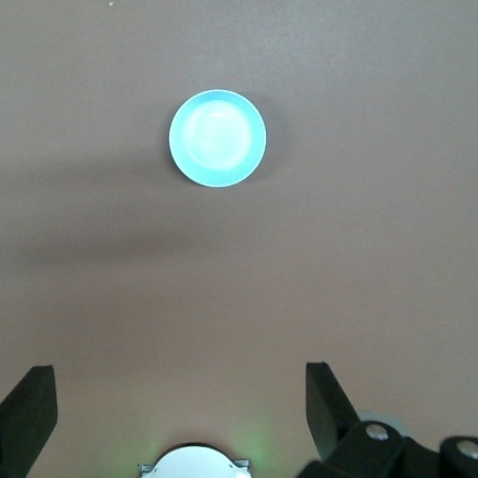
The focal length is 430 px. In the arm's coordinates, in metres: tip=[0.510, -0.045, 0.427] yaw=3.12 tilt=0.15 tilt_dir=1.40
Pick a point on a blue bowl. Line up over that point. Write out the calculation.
Blue bowl: at (218, 137)
Spot straight below the gripper: (204, 181)
Error right in the image ~ 0.018 m
Error up in the image ~ 0.054 m
Image right, in the arm's axes = (cos(yaw), sin(yaw)) = (cos(3.12), sin(3.12)) = (-1.000, 0.022)
Image up, in the arm's axes = (-sin(yaw), cos(yaw)) = (-0.022, -1.000)
Move = error right * image right + error up * image up = 0.018 * (-1.000, 0.022) + 0.054 * (-0.022, -1.000) = (-0.019, -0.054) m
Target = tip + move = (0.510, -0.045) + (-0.019, -0.054) = (0.491, -0.099) m
Length of the move = sqrt((-0.019)**2 + (-0.054)**2) = 0.057 m
Lined up before the move (within 0.02 m)? 0.057 >= 0.02, so no
